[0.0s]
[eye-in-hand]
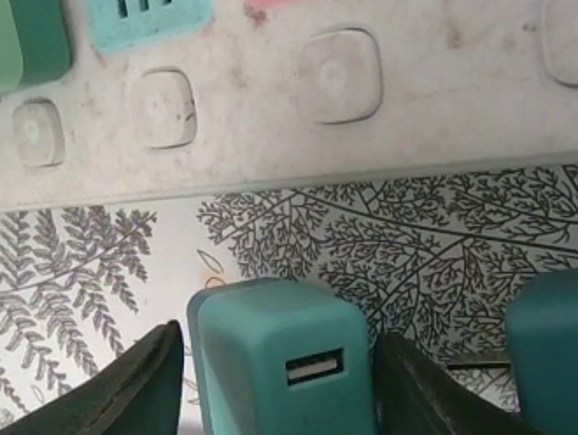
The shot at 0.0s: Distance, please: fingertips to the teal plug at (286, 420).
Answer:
2.5 centimetres
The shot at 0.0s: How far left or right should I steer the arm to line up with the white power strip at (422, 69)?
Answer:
right by 2.3 centimetres
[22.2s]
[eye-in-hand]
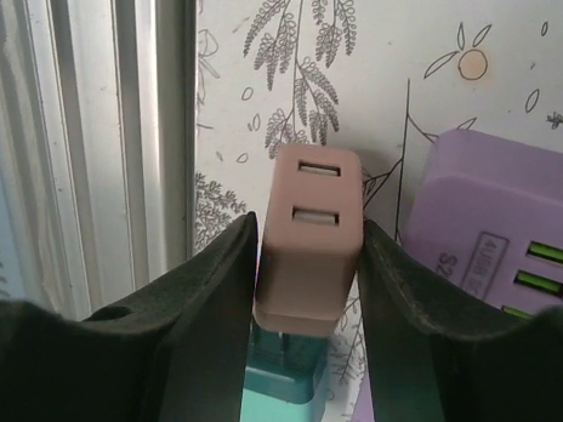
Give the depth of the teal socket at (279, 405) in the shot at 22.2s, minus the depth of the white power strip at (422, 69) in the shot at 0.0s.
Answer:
7.4 centimetres
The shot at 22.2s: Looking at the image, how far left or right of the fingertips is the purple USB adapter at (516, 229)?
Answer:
right by 5.1 centimetres
